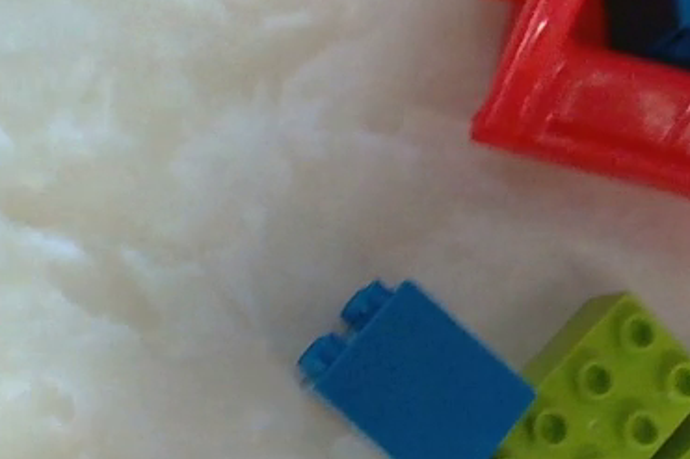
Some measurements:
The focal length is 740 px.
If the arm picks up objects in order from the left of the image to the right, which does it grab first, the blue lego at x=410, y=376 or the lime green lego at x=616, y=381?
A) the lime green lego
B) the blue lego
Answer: B
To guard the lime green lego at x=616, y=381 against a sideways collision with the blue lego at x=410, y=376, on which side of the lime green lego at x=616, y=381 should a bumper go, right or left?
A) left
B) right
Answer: A
